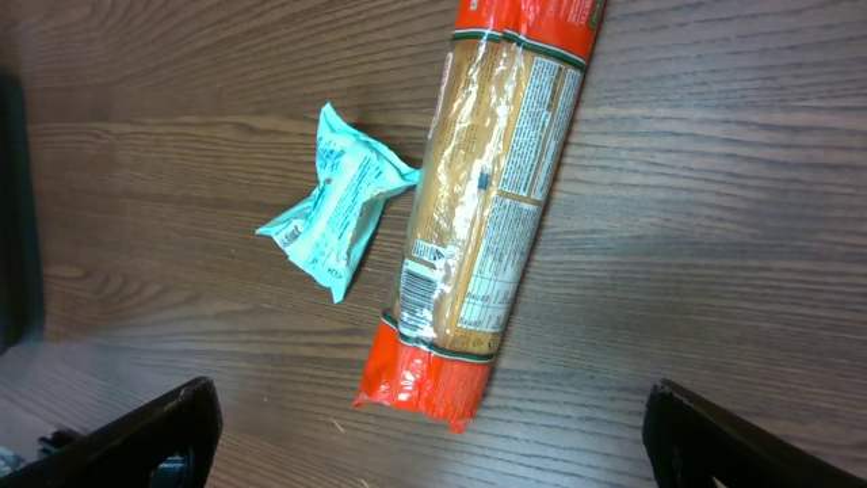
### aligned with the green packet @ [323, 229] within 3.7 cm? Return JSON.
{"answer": false}

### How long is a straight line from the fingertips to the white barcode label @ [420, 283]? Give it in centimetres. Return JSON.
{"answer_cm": 16.8}

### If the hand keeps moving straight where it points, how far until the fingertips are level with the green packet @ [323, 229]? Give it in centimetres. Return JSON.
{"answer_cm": 21.4}

